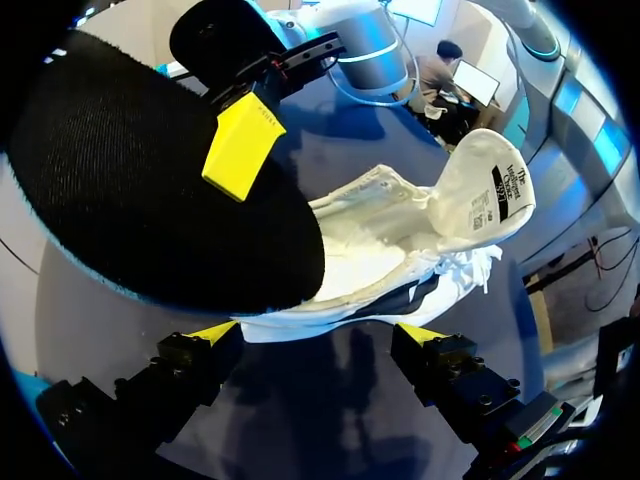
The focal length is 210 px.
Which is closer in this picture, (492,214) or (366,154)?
(492,214)

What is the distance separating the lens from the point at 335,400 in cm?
15.2

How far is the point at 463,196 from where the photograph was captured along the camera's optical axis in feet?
0.382

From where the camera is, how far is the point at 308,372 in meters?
0.164

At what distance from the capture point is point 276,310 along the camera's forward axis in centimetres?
7.2

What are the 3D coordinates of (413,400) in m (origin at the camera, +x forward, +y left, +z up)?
(0.153, -0.095, -0.155)

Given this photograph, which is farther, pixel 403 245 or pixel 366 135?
pixel 366 135

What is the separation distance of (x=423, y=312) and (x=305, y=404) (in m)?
0.134

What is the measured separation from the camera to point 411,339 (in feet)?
0.260

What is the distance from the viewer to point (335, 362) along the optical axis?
171mm

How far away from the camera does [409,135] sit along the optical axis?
0.374 m

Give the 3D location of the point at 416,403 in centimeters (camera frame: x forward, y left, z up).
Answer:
(15.1, -9.9, -15.9)

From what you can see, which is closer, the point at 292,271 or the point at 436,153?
the point at 292,271

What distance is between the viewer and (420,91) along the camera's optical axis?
129.0 cm

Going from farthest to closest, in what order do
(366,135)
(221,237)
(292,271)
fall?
1. (366,135)
2. (292,271)
3. (221,237)

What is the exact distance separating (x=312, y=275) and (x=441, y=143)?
2.427 metres

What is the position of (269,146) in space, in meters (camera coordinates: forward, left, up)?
(0.079, 0.020, 0.040)

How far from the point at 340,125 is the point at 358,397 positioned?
41.8cm

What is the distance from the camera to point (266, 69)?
3.36 inches

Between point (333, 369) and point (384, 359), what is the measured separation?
50 mm

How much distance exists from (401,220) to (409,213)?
0.037 feet

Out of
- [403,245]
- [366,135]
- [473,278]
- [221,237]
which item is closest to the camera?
[221,237]

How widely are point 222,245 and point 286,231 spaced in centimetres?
3.7
